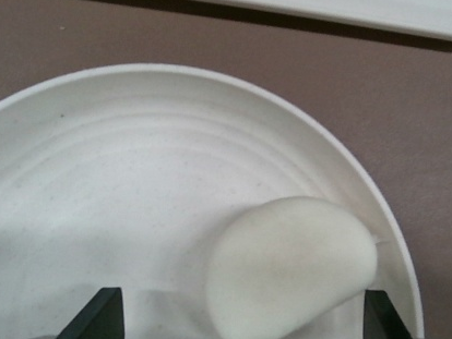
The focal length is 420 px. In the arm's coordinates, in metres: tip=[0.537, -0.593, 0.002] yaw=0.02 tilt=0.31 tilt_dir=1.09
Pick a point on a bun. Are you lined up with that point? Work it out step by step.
Bun: at (288, 271)
Where the gripper would land: (243, 315)
Gap right in the picture: about 0.012 m
Gap up in the picture: about 0.019 m
Picture right, in the arm's axes = (cos(yaw), sin(yaw)) = (cos(0.02), sin(0.02)) = (1.000, 0.020)
Picture up, in the arm's axes = (-sin(yaw), cos(yaw)) = (-0.020, 1.000)
Move = gap right * picture right + gap up * picture up = 0.012 * (1.000, 0.020) + 0.019 * (-0.020, 1.000) = (0.012, 0.019) m
Goal = tip + move = (0.537, -0.593) + (0.012, 0.019) = (0.549, -0.574) m
Distance to move = sqrt(0.012^2 + 0.019^2) = 0.022 m
Lined up (within 0.02 m)? 0.022 >= 0.02, so no
